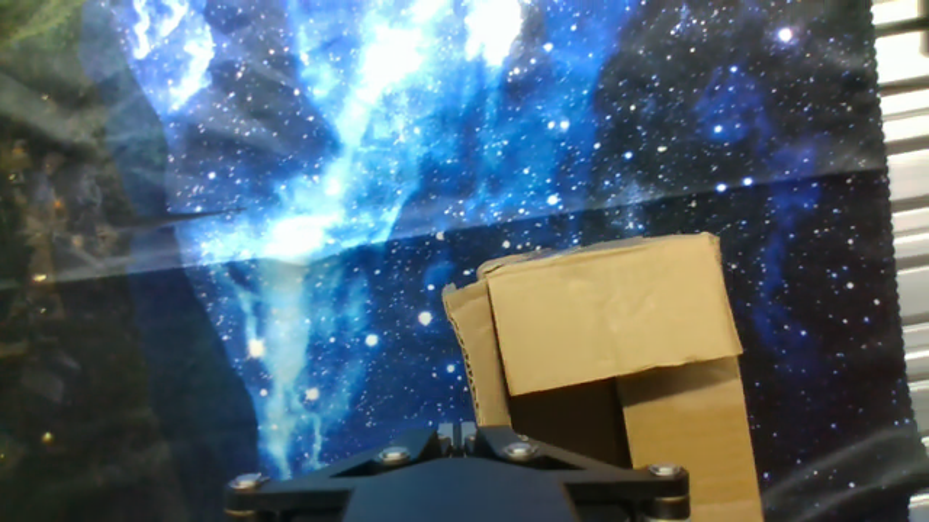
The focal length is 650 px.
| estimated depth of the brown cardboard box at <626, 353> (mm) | 296 |
